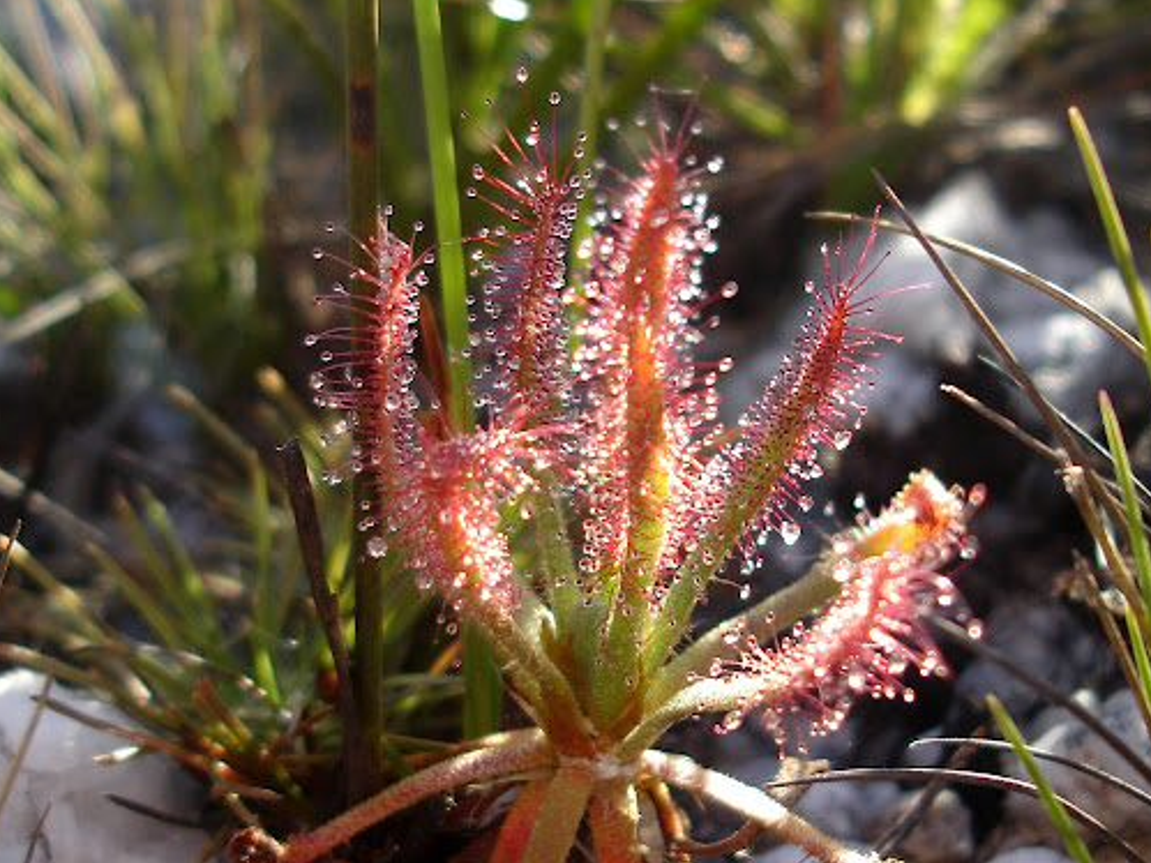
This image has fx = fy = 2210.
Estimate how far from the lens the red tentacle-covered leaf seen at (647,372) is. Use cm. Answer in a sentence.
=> The image puts the red tentacle-covered leaf seen at (647,372) at a depth of 19.4 cm.
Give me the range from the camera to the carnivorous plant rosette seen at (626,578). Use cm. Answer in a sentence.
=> The carnivorous plant rosette seen at (626,578) is at a depth of 19.6 cm.
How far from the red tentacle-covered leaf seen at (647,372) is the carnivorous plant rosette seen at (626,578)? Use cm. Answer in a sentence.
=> The carnivorous plant rosette seen at (626,578) and the red tentacle-covered leaf seen at (647,372) are 1.8 cm apart.
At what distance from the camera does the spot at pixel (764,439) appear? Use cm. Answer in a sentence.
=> The spot at pixel (764,439) sits 19.8 cm from the camera.
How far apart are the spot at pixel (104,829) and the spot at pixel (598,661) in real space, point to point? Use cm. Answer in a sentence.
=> A straight line from the spot at pixel (104,829) to the spot at pixel (598,661) would be 5.5 cm long.
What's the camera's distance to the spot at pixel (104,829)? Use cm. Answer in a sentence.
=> The distance from the camera to the spot at pixel (104,829) is 21.8 cm.
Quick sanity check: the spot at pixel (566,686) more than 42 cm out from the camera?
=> No
